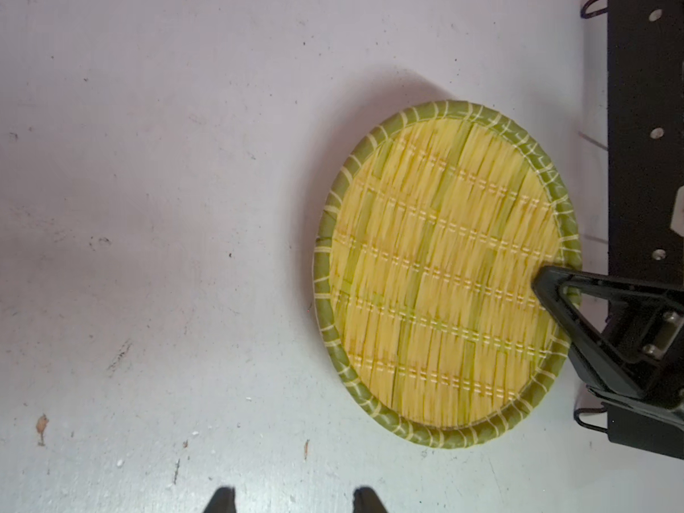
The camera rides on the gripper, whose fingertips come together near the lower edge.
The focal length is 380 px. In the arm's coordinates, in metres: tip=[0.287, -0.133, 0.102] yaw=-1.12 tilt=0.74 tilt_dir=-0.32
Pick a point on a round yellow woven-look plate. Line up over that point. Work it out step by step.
Round yellow woven-look plate: at (448, 217)
Going straight down, the gripper lands at: (185, 423)
Gap right in the image ≈ 0.144 m
Gap up in the image ≈ 0.098 m
Image right, in the arm's axes = (cos(yaw), sin(yaw)) = (cos(-1.12), sin(-1.12)) = (0.436, -0.900)
Image up, in the arm's axes = (-sin(yaw), cos(yaw)) = (0.900, 0.436)
Move = gap right · image right + gap up · image up = 0.144 · (0.436, -0.900) + 0.098 · (0.900, 0.436) = (0.151, -0.087) m
Goal = tip + move = (0.287, -0.133) + (0.151, -0.087) = (0.438, -0.220) m
Length of the move = √(0.151² + (-0.087)²) = 0.174 m
Lined up to begin with (within 0.02 m)? 0.174 ≥ 0.02, so no
